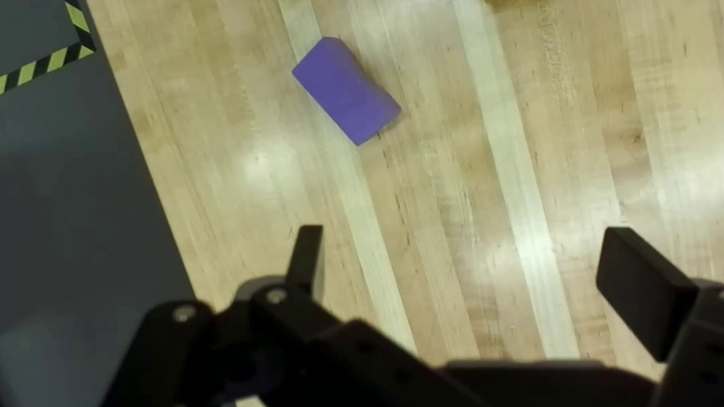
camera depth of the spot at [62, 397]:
210.6 cm
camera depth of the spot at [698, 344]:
9.1 cm
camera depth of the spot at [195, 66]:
43.8 cm
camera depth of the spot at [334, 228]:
44.4 cm
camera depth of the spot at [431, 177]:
40.8 cm
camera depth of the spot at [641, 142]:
35.8 cm
